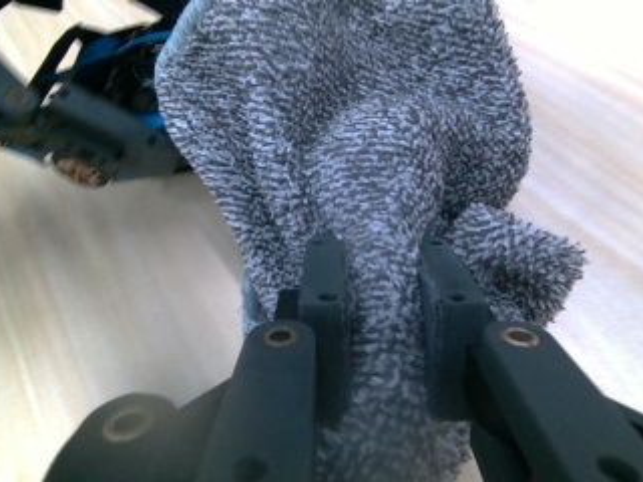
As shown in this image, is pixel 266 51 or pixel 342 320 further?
pixel 266 51

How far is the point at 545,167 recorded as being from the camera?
6.39 inches

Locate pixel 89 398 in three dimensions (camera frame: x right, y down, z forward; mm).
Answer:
(-95, 64, 181)

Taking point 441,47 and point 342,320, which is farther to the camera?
point 441,47

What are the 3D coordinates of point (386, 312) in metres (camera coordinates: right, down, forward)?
(0.012, 0.013, 0.080)

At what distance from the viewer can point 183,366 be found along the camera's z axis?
17.4cm

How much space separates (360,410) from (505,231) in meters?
0.052

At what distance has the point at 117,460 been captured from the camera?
5.1 centimetres

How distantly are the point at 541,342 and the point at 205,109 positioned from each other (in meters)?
0.083

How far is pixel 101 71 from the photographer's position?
0.579ft

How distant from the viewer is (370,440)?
0.073 metres

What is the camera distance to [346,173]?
0.308 feet

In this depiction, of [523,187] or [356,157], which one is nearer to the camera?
[356,157]

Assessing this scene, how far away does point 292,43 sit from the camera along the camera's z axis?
0.319 feet

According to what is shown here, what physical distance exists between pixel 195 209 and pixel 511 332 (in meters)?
0.169

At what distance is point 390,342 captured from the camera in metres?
0.077

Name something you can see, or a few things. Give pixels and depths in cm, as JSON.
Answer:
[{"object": "grey cloth", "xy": [352, 131], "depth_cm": 9.8}, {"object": "car", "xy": [115, 55], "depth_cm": 17.8}]

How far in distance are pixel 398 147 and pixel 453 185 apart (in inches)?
0.82
